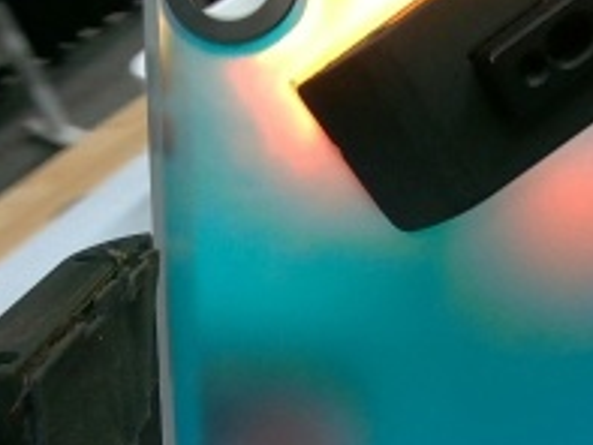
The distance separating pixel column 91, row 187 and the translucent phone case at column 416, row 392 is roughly 0.409m.
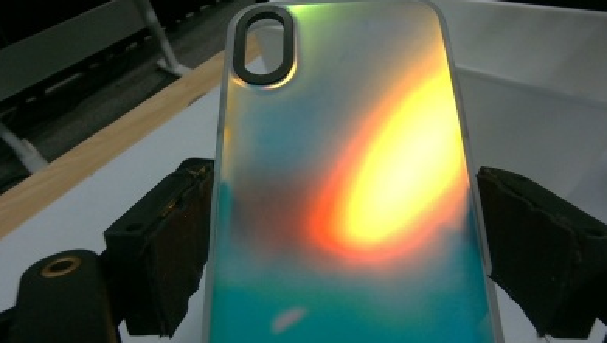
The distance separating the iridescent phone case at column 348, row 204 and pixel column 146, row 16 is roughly 1.743m.
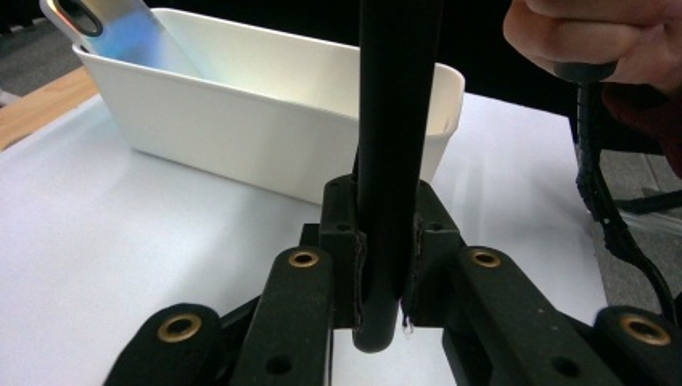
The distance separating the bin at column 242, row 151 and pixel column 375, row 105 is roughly 0.211m.
